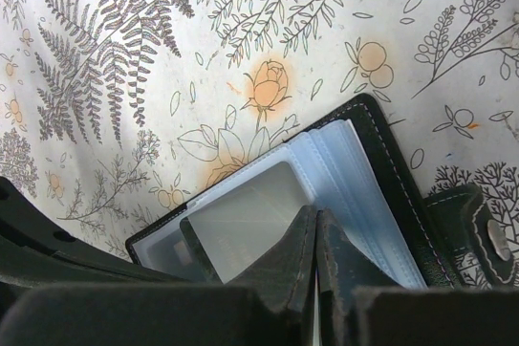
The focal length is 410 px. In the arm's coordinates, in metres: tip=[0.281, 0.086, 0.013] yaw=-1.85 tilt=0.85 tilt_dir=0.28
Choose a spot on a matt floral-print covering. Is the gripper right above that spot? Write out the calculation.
Matt floral-print covering: at (144, 52)
Where the gripper would land: (331, 209)
Gap right in the picture ≈ -0.101 m
Gap up in the picture ≈ 0.064 m
Picture right, in the arm's axes = (cos(yaw), sin(yaw)) = (cos(-1.85), sin(-1.85)) = (-0.276, -0.961)
Picture up, in the arm's axes = (-sin(yaw), cos(yaw)) = (0.961, -0.276)
Move = gap right · picture right + gap up · picture up = -0.101 · (-0.276, -0.961) + 0.064 · (0.961, -0.276) = (0.089, 0.079) m
Target = tip + move = (0.281, 0.086) + (0.089, 0.079) = (0.370, 0.165) m
Length of the move = √(0.089² + 0.079²) = 0.119 m
Lined up (within 0.02 m)? 0.119 ≥ 0.02, so no
